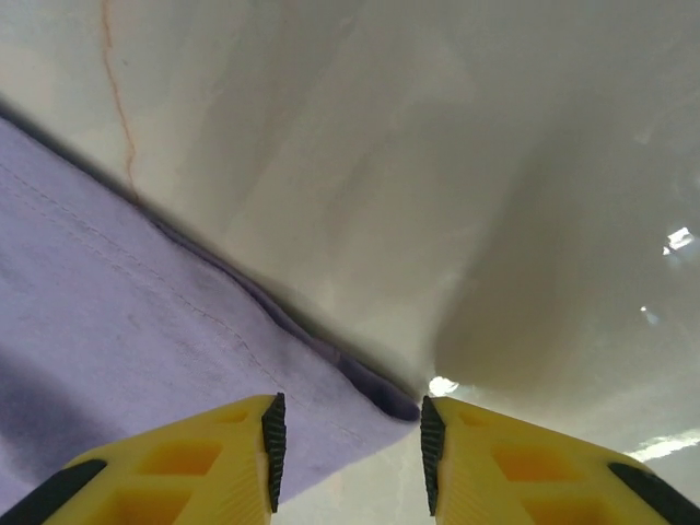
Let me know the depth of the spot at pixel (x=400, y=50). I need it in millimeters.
Roughly 66 mm.
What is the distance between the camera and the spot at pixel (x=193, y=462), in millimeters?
That's 73 mm.
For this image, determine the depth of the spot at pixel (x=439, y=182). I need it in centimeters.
Its depth is about 7.4 cm.
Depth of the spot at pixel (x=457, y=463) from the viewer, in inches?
Approximately 2.6 in.
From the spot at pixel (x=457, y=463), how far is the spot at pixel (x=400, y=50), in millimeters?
Around 64 mm, point to point.
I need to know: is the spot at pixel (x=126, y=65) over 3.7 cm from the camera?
Yes
